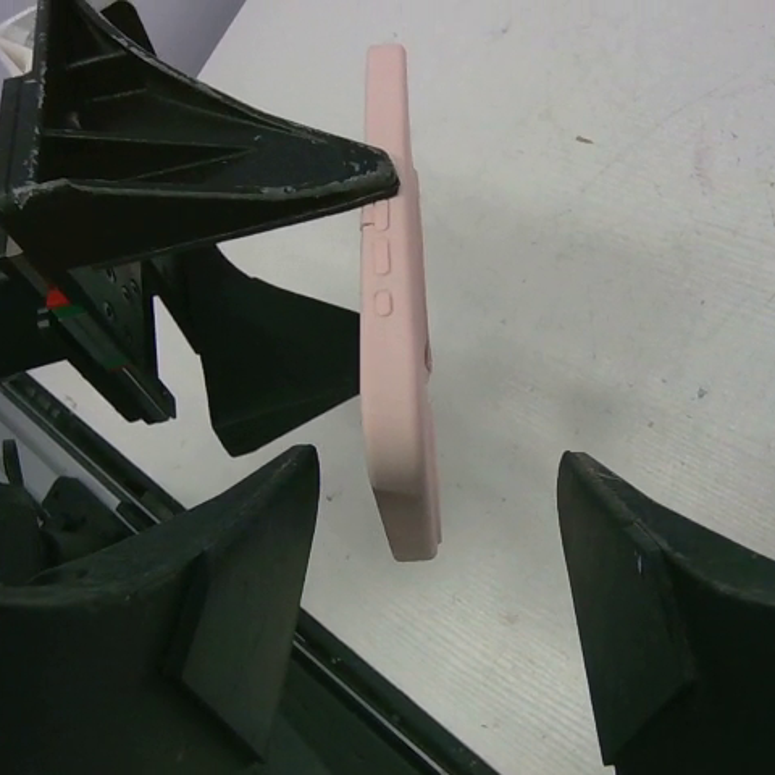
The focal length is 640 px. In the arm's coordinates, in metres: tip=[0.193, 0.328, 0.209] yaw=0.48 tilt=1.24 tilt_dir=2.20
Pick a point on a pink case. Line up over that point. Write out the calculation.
Pink case: pixel (393, 339)
Where the gripper would land: (437, 465)
Offset right in the picture ≈ 0.000 m
Offset up in the picture ≈ 0.022 m
Picture right, in the arm's axes = (cos(yaw), sin(yaw)) = (cos(0.48), sin(0.48)) = (0.887, 0.462)
Picture up, in the arm's axes = (-sin(yaw), cos(yaw)) = (-0.462, 0.887)
Move = offset right × picture right + offset up × picture up = 0.000 × (0.887, 0.462) + 0.022 × (-0.462, 0.887) = (-0.010, 0.020) m
New position = tip + move = (0.193, 0.328) + (-0.010, 0.020) = (0.183, 0.348) m
Length of the move = √((-0.010)² + 0.020²) = 0.022 m
Lined up before moving (within 0.02 m)? 0.022 ≥ 0.02, so no
